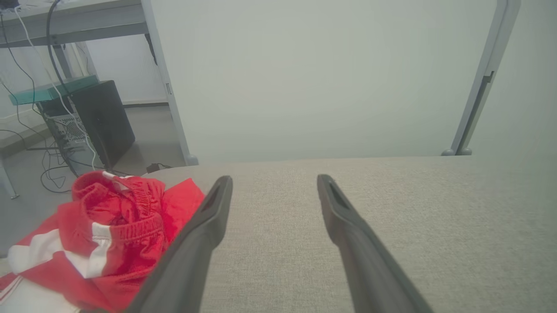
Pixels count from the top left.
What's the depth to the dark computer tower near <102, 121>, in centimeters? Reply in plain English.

The dark computer tower near <102, 121> has a depth from the camera of 122.9 cm.

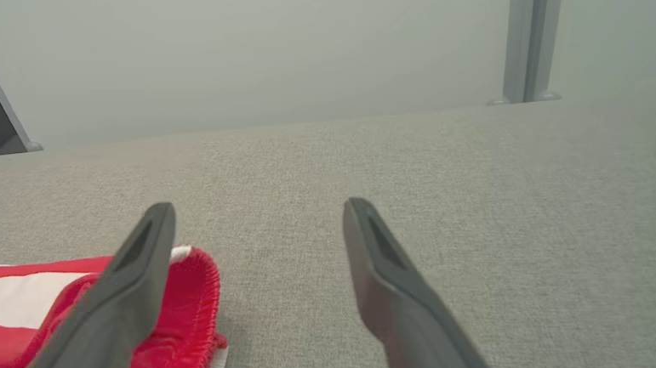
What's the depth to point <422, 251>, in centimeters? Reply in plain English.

Point <422, 251> has a depth from the camera of 25.8 cm.

